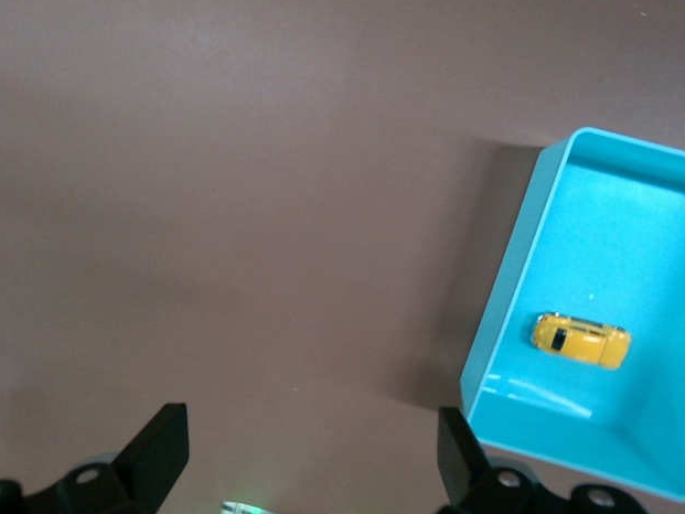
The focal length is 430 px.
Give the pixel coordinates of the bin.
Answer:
(509, 325)

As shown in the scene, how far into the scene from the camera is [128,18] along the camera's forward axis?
491mm

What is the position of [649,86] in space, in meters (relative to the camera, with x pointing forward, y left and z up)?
(0.449, -0.326, 0.181)

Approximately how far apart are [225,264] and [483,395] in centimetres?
35.7

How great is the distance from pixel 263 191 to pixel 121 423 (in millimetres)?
386

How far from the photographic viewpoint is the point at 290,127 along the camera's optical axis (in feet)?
1.625

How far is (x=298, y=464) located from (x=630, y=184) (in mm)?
536

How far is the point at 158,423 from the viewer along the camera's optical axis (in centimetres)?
13.2

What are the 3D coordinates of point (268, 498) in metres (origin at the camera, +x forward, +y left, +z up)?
(0.591, 0.104, -0.338)

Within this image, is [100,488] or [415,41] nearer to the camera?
[100,488]

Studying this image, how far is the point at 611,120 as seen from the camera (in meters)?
0.459

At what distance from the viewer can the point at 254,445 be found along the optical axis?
57.7 centimetres

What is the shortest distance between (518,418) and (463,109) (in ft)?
1.175

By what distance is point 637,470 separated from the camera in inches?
17.35

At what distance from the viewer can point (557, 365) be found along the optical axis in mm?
513

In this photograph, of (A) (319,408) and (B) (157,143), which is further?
(A) (319,408)

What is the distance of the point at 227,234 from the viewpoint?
0.526 meters

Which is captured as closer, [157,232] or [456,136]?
[456,136]

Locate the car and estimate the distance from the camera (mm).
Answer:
(580, 341), 473 mm
